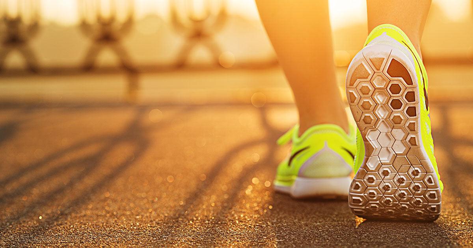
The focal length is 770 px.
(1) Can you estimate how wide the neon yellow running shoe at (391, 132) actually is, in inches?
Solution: 3.0
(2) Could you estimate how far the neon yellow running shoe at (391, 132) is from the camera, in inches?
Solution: 31.9
